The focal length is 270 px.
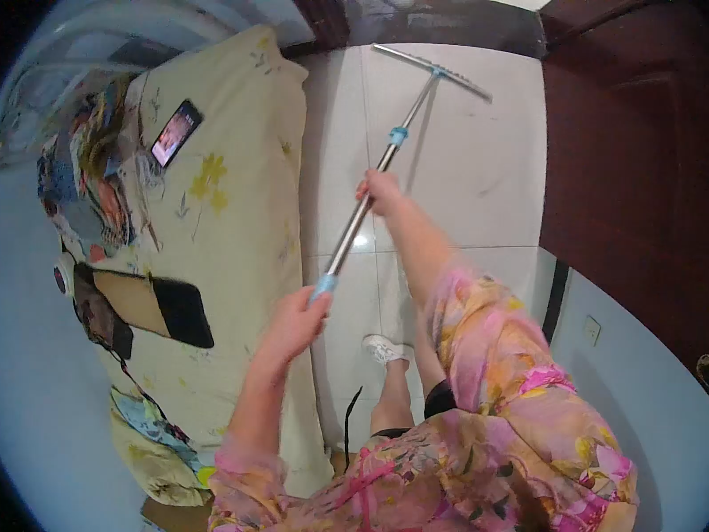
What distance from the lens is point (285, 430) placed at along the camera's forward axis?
81.3 cm

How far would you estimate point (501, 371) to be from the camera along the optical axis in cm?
17.1

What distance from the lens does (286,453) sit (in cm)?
81.3

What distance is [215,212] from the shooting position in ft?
1.78

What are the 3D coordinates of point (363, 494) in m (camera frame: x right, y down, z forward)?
(0.004, 0.205, 0.181)

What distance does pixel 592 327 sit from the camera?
668 millimetres

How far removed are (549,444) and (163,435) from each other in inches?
59.91

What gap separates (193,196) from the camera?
517mm

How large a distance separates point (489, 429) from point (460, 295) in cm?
13.1

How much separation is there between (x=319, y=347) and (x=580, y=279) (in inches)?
45.68

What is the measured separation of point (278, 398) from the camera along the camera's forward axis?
0.29 m

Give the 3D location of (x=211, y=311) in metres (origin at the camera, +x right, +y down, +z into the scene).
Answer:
(-0.372, 0.113, 0.627)

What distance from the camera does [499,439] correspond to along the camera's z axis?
0.12 metres

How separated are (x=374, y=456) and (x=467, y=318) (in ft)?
0.55

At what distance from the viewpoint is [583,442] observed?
79 mm

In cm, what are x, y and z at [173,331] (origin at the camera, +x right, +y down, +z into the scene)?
(-56.8, 19.5, 68.9)

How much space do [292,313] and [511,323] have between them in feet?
0.76
